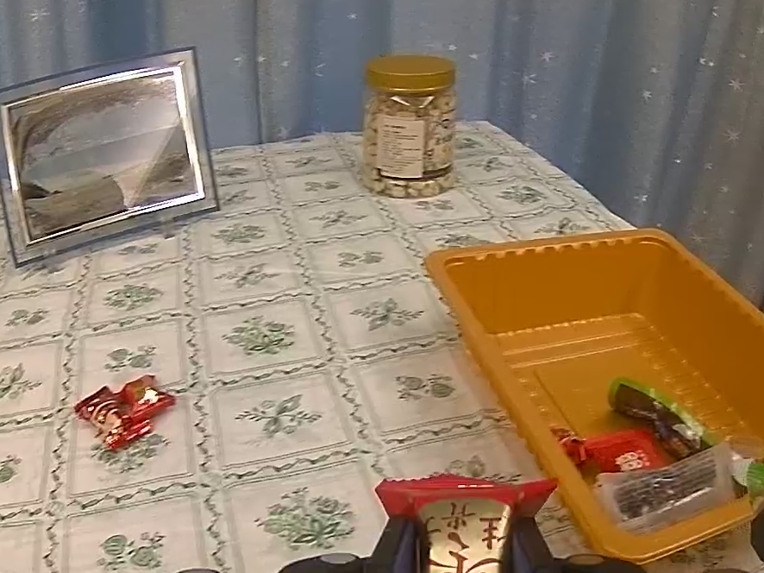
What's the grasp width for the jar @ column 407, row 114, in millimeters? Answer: 94 millimeters.
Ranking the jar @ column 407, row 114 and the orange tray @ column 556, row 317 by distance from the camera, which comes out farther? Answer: The jar.
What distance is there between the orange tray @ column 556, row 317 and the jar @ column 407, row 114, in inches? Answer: 10.9 inches.
